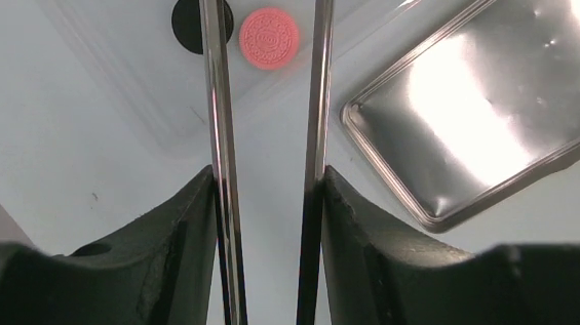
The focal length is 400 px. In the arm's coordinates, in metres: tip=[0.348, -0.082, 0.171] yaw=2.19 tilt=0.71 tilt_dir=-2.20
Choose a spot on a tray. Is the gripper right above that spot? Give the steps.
Tray: at (488, 108)
Going straight down, the gripper lands at: (328, 106)
Offset right in the image ≈ 0.108 m
Offset up in the image ≈ 0.002 m
Image right, in the arm's axes = (cos(yaw), sin(yaw)) = (cos(2.19), sin(2.19)) = (-0.580, 0.814)
Image up, in the arm's axes = (-sin(yaw), cos(yaw)) = (-0.814, -0.580)
Move = offset right * image right + offset up * image up = 0.108 * (-0.580, 0.814) + 0.002 * (-0.814, -0.580) = (-0.064, 0.087) m
New position = tip + move = (0.348, -0.082) + (-0.064, 0.087) = (0.284, 0.005) m
Distance to move = sqrt((-0.064)^2 + 0.087^2) = 0.108 m
Lined up (within 0.02 m)? 0.108 >= 0.02, so no
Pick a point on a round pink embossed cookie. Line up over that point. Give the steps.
Round pink embossed cookie: at (268, 33)
Going straight down, the gripper lands at: (328, 106)
Offset right in the image ≈ -0.042 m
Offset up in the image ≈ 0.052 m
Image right, in the arm's axes = (cos(yaw), sin(yaw)) = (cos(2.19), sin(2.19)) = (-0.580, 0.814)
Image up, in the arm's axes = (-sin(yaw), cos(yaw)) = (-0.814, -0.580)
Move = offset right * image right + offset up * image up = -0.042 * (-0.580, 0.814) + 0.052 * (-0.814, -0.580) = (-0.018, -0.064) m
New position = tip + move = (0.348, -0.082) + (-0.018, -0.064) = (0.330, -0.146) m
Distance to move = sqrt((-0.018)^2 + (-0.064)^2) = 0.066 m
Lined up before the move (within 0.02 m)? 0.066 >= 0.02, so no
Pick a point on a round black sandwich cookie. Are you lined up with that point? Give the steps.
Round black sandwich cookie: at (186, 21)
Going straight down, the gripper lands at: (328, 106)
Offset right in the image ≈ -0.103 m
Offset up in the image ≈ 0.062 m
Image right, in the arm's axes = (cos(yaw), sin(yaw)) = (cos(2.19), sin(2.19)) = (-0.580, 0.814)
Image up, in the arm's axes = (-sin(yaw), cos(yaw)) = (-0.814, -0.580)
Move = offset right * image right + offset up * image up = -0.103 * (-0.580, 0.814) + 0.062 * (-0.814, -0.580) = (0.009, -0.120) m
New position = tip + move = (0.348, -0.082) + (0.009, -0.120) = (0.357, -0.202) m
Distance to move = sqrt(0.009^2 + (-0.120)^2) = 0.120 m
Lined up (within 0.02 m)? 0.120 >= 0.02, so no
